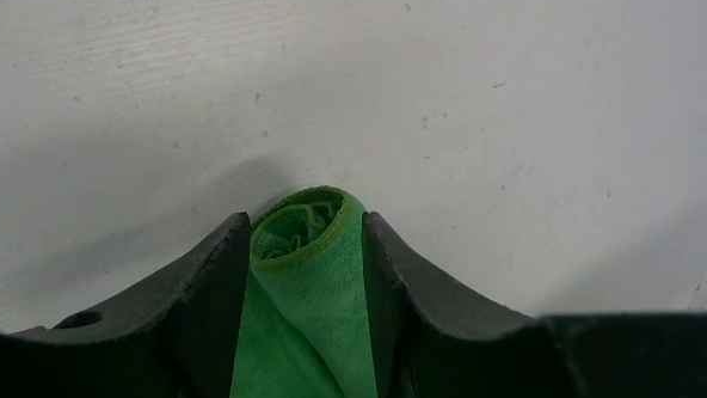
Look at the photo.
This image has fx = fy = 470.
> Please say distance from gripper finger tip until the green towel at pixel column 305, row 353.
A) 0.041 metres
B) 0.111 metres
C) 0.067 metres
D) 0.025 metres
B) 0.111 metres
